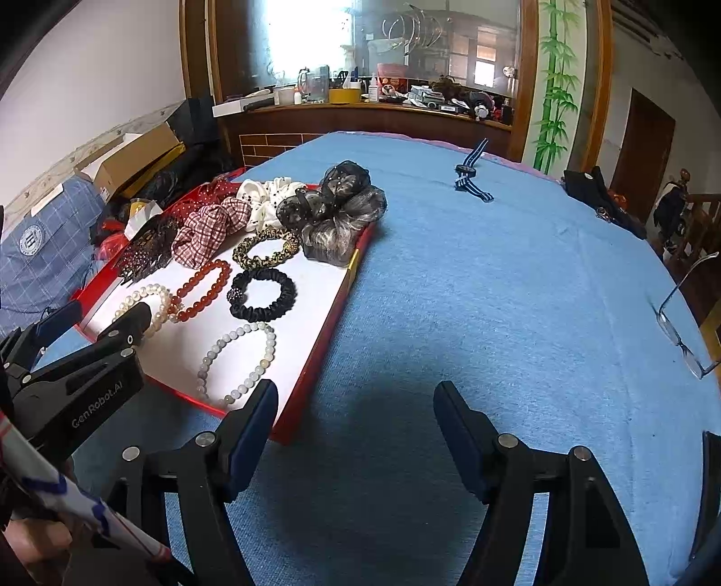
Q1. As seen in the photo, which lies farther from the camera: the surface at [458, 148] or the surface at [566, 414]?
1. the surface at [566, 414] 2. the surface at [458, 148]
A1. 2. the surface at [458, 148]

Q2. As seen in the photo, which lies farther from the camera: the surface at [411, 245] or the surface at [378, 399]?
1. the surface at [378, 399] 2. the surface at [411, 245]
A2. 2. the surface at [411, 245]

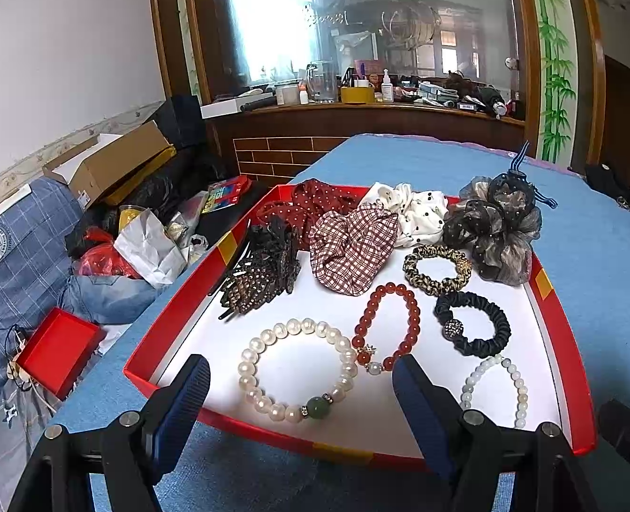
Q3. As seen in the photo, which lies farther from the camera: the surface at [313, 277] or the surface at [175, 407]?
1. the surface at [313, 277] 2. the surface at [175, 407]
A3. 1. the surface at [313, 277]

Q4. As seen in the photo, which lies farther from the camera: the surface at [137, 363] or the surface at [70, 265]?
1. the surface at [137, 363] 2. the surface at [70, 265]
A4. 2. the surface at [70, 265]

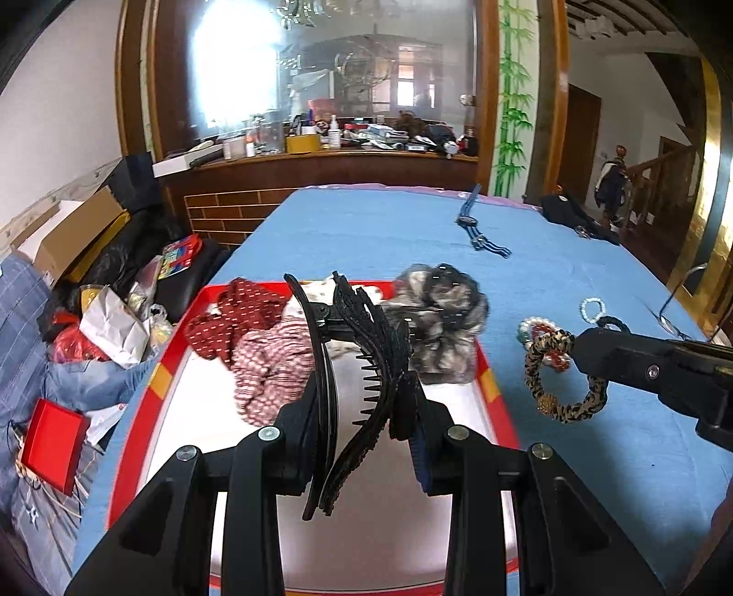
Q5. As seen in the photo, which lies farther from the camera: the surface at [213, 387] or the surface at [265, 301]?
1. the surface at [265, 301] 2. the surface at [213, 387]
A5. 1. the surface at [265, 301]

Q6. As seen in the photo, which lies farther from the camera: the surface at [551, 213] or the surface at [387, 511]?
1. the surface at [551, 213] 2. the surface at [387, 511]
A6. 1. the surface at [551, 213]

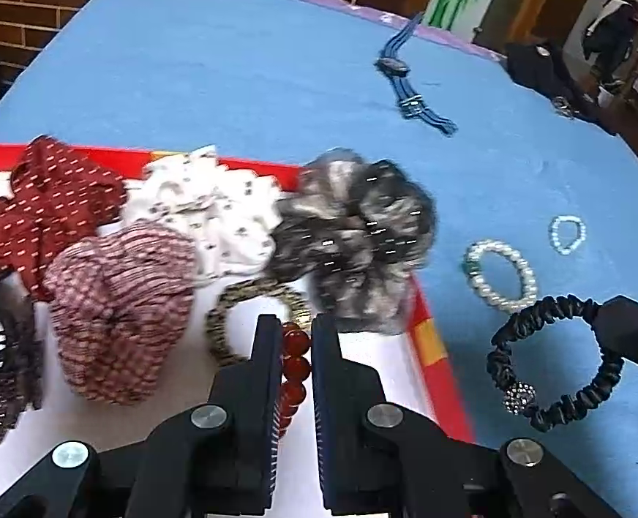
Q7. As seen in the photo, which lies farther from the camera: the surface at [177, 230] or the surface at [146, 319]?
1. the surface at [177, 230] 2. the surface at [146, 319]
A7. 1. the surface at [177, 230]

Q8. As seen in the photo, which lies farther from the camera: the surface at [426, 481] or the surface at [413, 223]?
1. the surface at [426, 481] 2. the surface at [413, 223]
A8. 2. the surface at [413, 223]

